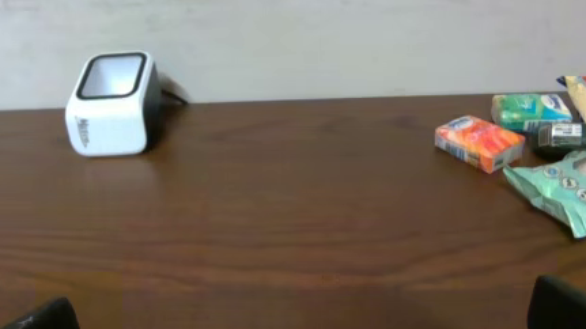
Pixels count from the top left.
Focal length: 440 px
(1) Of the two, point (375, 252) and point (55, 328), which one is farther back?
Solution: The farther one is point (375, 252).
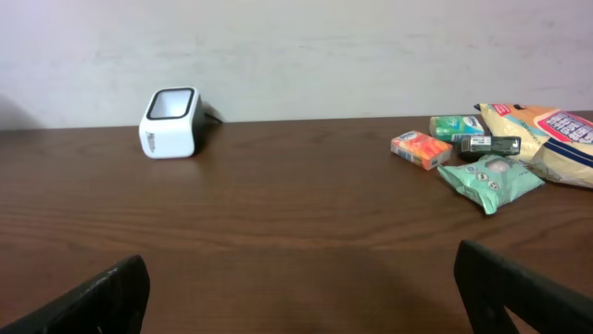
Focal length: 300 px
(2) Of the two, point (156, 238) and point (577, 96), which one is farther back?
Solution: The farther one is point (577, 96).
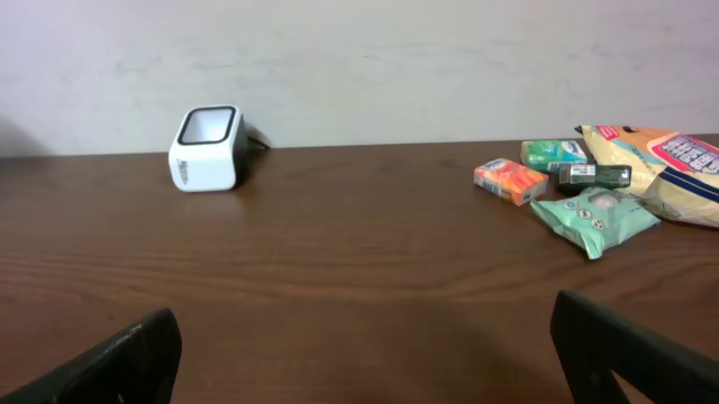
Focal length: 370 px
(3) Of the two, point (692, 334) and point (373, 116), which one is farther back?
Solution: The farther one is point (373, 116).
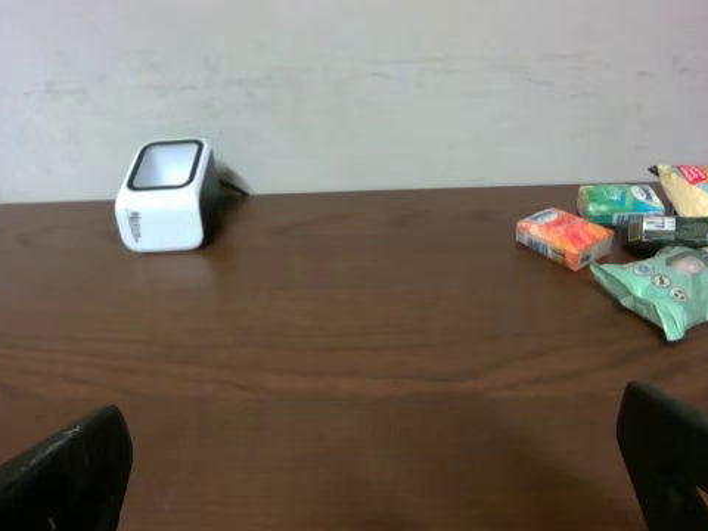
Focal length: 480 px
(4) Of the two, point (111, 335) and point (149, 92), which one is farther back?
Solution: The farther one is point (149, 92).
